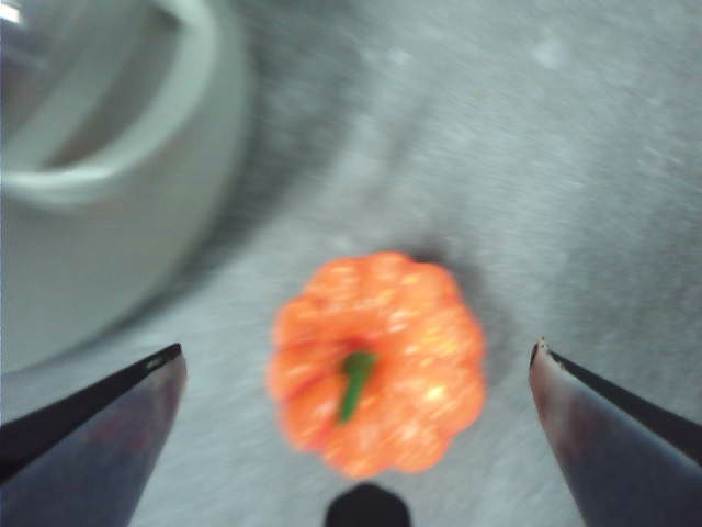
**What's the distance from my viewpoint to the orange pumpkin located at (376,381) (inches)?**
Its depth is about 6.6 inches.

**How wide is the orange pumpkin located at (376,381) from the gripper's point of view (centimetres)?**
Roughly 7.6 centimetres.

